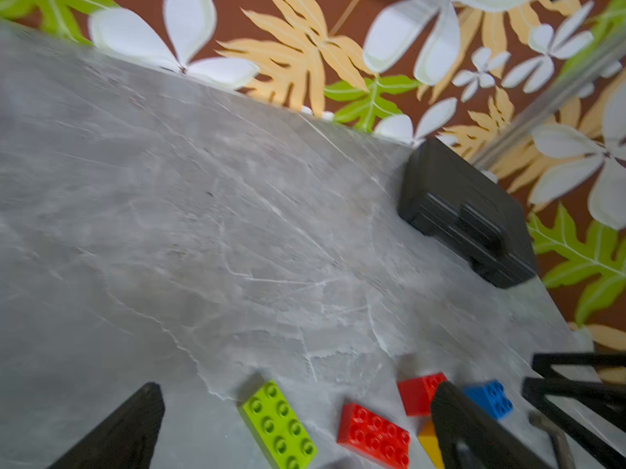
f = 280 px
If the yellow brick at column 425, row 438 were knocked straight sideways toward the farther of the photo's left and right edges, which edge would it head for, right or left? left
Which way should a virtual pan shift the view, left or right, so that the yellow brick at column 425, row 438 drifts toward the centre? right
